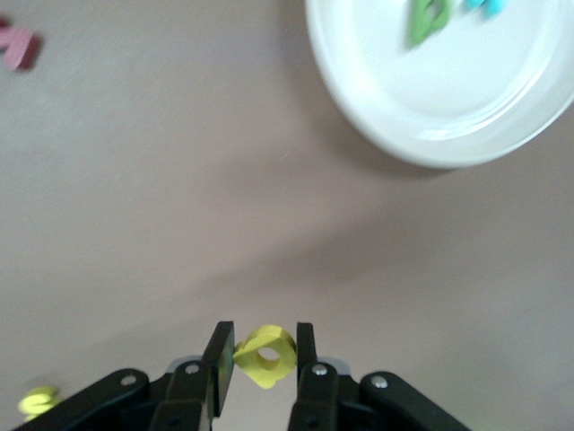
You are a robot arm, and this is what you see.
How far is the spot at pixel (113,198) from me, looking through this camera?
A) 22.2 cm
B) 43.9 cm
A
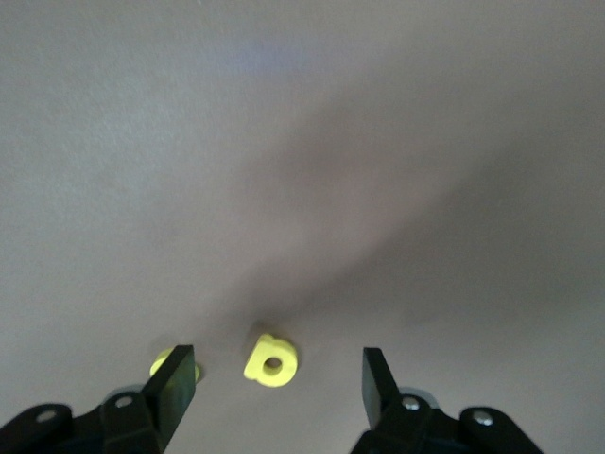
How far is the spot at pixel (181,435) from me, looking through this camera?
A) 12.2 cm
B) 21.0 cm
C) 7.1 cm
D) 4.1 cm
B
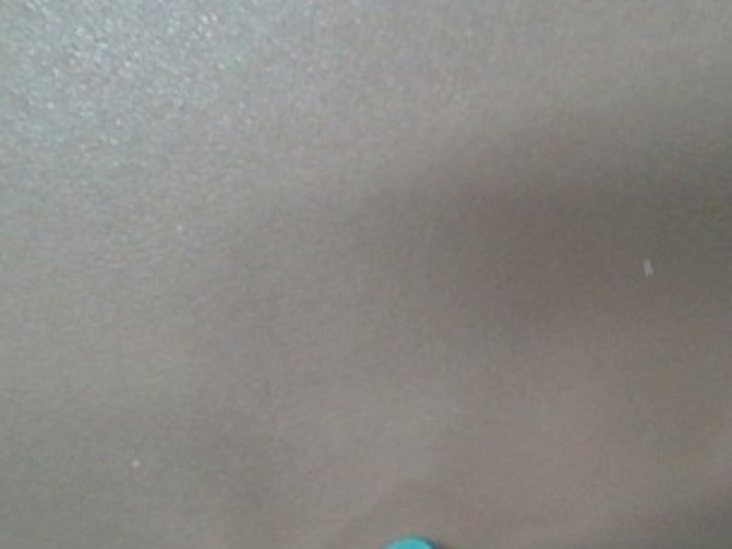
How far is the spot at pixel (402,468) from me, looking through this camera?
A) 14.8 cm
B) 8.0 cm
A
